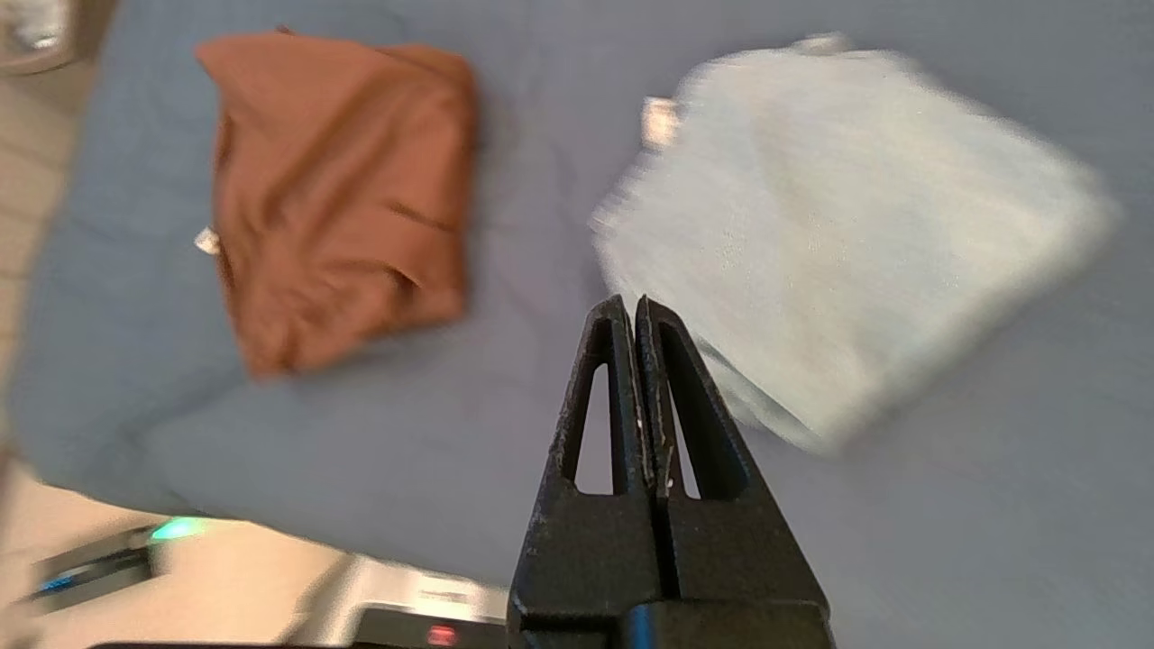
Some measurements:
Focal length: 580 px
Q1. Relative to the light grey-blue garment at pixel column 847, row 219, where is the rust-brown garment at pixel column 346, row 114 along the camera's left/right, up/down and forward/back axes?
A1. left 35.0 centimeters, then up 11.1 centimeters, then forward 13.1 centimeters

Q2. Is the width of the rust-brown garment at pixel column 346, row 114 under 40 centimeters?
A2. yes

